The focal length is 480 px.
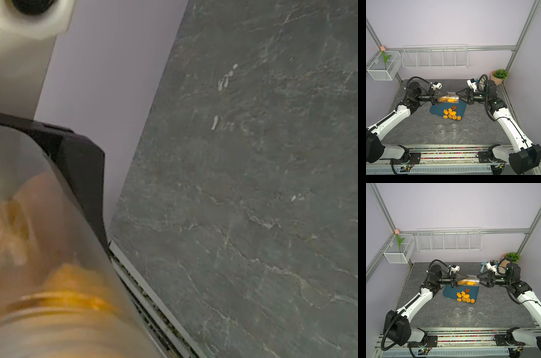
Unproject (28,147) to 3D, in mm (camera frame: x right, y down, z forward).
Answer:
(-56, -11, 173)

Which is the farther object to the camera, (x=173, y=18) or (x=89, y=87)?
(x=173, y=18)

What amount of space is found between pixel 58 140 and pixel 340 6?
41.4 centimetres

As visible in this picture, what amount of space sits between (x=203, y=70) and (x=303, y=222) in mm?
261

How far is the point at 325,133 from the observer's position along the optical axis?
20.79 inches

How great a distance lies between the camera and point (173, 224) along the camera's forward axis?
2.239 ft

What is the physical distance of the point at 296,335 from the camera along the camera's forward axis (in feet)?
1.660

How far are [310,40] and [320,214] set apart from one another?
172 millimetres

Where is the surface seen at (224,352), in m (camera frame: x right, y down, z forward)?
(0.040, 0.175, 0.566)

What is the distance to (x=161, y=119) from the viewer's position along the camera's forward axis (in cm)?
75.4

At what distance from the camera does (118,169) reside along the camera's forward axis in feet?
2.663

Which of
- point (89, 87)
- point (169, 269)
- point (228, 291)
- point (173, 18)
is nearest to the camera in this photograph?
point (228, 291)

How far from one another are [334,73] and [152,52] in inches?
12.65

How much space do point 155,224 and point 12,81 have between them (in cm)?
52.8

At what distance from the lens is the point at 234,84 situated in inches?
25.45

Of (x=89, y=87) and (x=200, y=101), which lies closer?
(x=200, y=101)

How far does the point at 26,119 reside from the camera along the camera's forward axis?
21.7 centimetres

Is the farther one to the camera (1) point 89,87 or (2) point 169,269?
(1) point 89,87

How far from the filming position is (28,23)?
178 millimetres

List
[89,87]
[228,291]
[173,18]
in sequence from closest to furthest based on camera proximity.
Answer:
[228,291]
[89,87]
[173,18]

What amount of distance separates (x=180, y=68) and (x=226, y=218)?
0.798 ft

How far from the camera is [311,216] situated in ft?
1.707

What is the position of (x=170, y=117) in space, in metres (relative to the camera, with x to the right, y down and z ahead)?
(-0.018, -0.085, 0.739)
